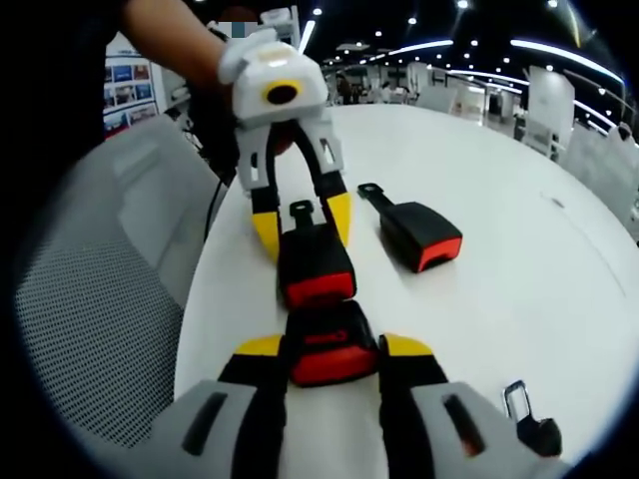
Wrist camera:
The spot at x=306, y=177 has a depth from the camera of 32.4 cm.
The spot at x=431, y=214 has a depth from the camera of 17.1 cm.
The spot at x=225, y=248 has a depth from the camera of 21.0 cm.
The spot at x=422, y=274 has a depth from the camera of 15.9 cm.
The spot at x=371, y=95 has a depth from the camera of 386.9 cm.
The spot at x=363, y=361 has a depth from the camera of 9.8 cm.
